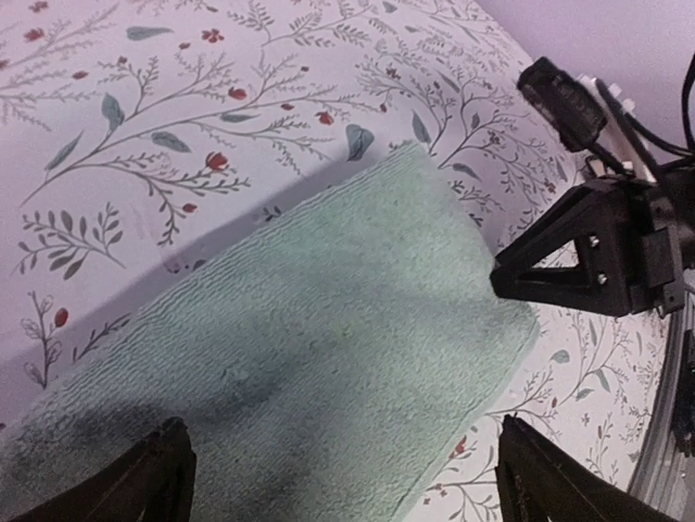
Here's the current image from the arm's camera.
the towel at pixel (316,348) left/right of gripper: Left
forward gap from fingertips along the tool axis to the towel at pixel (316,348): 5.1 cm
